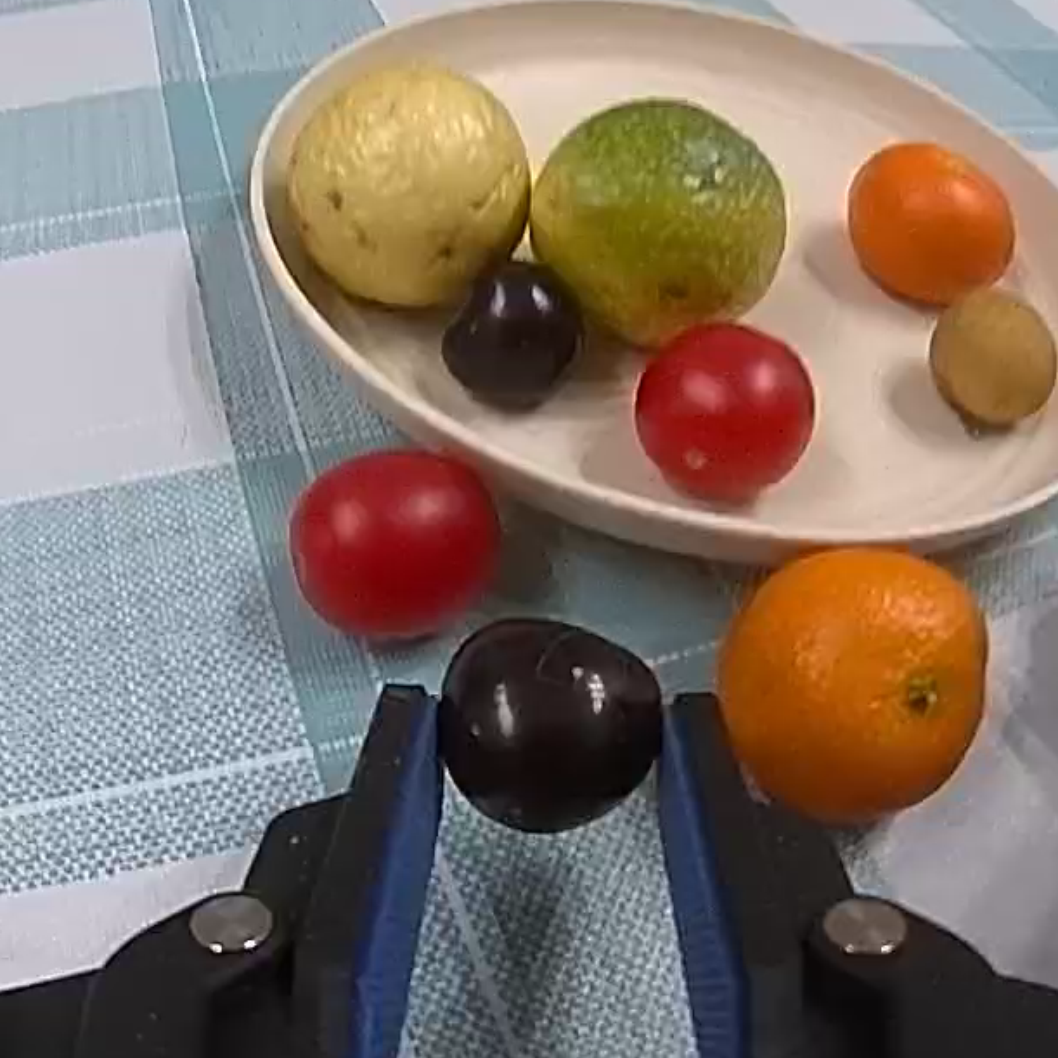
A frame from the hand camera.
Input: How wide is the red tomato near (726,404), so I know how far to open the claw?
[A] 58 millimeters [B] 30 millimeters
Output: B
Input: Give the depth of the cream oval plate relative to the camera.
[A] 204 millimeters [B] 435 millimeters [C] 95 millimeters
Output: A
